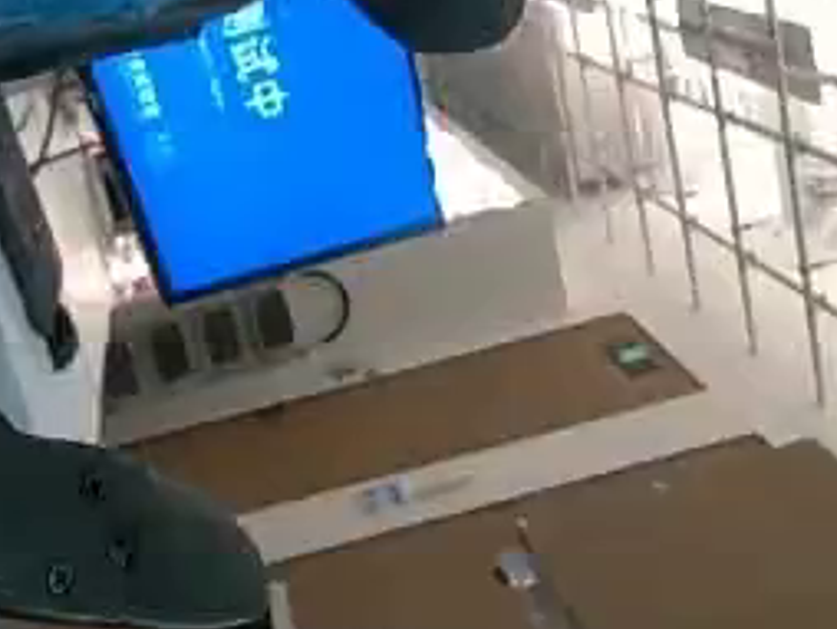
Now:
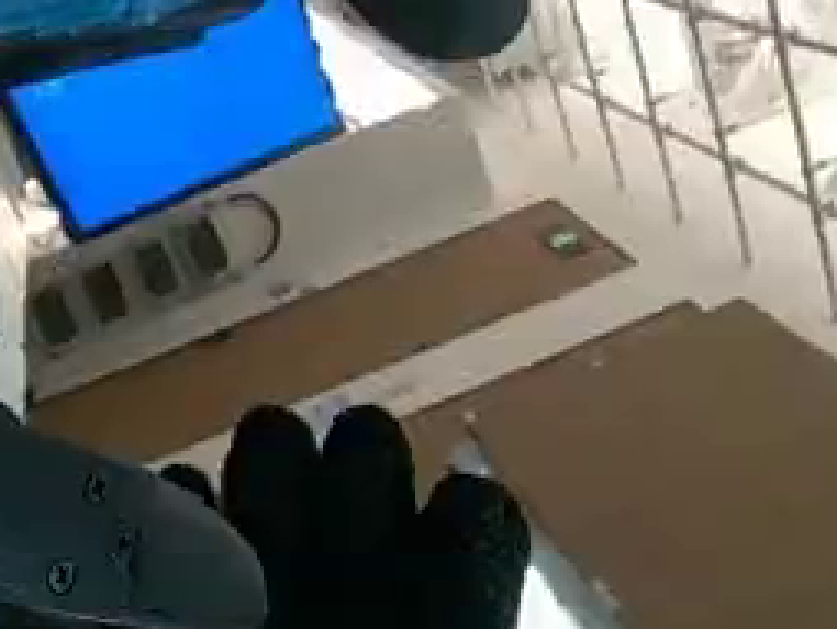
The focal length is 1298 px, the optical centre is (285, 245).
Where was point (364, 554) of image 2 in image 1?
moved
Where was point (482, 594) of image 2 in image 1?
moved
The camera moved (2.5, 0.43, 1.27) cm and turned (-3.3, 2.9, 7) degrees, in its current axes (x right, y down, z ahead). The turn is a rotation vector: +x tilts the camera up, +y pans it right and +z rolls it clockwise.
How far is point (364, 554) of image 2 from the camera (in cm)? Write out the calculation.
Same point in image 1: it moved, so can't triangulate
Depth ≈ 30.1 cm
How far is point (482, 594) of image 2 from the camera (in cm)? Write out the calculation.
Same point in image 1: it moved, so can't triangulate
Depth ≈ 28.9 cm
